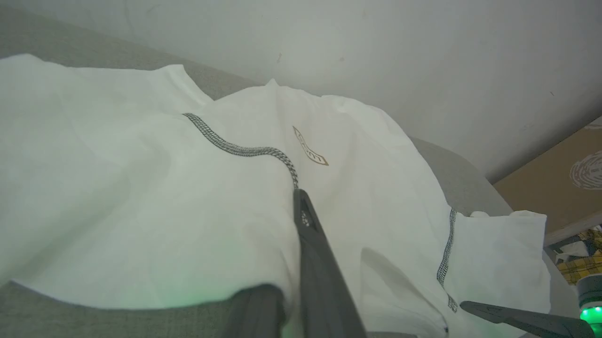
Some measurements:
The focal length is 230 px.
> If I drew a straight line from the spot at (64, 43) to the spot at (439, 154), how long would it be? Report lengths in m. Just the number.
0.617
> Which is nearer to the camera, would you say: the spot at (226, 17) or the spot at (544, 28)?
spot at (226, 17)
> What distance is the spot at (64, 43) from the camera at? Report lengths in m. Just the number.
0.209
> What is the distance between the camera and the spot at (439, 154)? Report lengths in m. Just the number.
0.501
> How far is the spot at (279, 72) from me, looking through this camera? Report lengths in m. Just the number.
0.479
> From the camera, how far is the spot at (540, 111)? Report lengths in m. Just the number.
0.667
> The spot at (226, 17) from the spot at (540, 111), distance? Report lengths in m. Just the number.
0.914
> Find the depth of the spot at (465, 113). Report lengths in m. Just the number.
0.633
